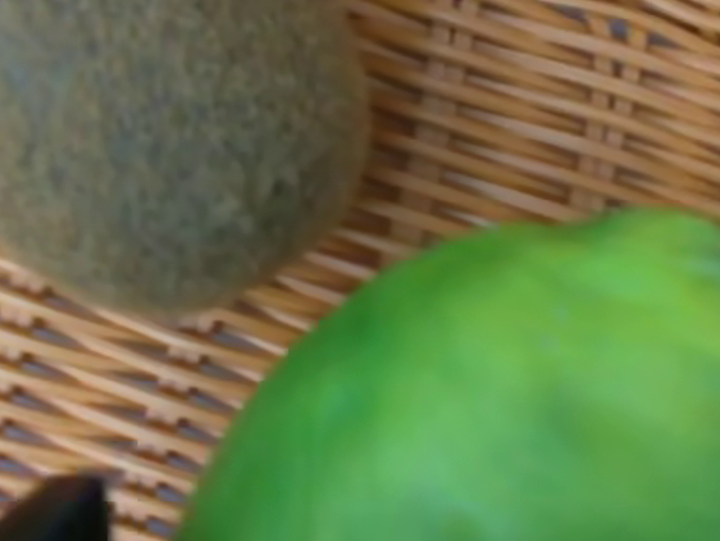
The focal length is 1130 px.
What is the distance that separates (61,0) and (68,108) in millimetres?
12

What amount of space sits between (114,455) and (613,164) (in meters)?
0.092

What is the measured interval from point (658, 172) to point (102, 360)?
9.3cm

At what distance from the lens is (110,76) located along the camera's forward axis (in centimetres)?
13.1

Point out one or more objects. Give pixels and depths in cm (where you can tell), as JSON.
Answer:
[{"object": "green fruit", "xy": [515, 459]}, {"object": "kiwi", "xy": [83, 42], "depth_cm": 13.1}]

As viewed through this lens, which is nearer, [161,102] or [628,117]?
[161,102]

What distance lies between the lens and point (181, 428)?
0.184m

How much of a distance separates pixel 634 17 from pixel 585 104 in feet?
0.050

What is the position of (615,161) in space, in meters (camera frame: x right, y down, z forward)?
(0.040, -0.017, 0.177)

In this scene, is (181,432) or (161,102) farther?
(181,432)

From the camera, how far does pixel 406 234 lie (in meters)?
0.179

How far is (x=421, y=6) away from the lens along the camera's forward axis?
17.5cm

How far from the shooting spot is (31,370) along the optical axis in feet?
0.606

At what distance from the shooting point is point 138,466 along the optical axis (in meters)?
0.185

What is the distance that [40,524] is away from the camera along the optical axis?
10.7 cm

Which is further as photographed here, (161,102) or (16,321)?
(16,321)

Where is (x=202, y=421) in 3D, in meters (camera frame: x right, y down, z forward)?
(-0.025, 0.024, 0.184)

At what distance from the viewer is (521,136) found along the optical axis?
17.7cm
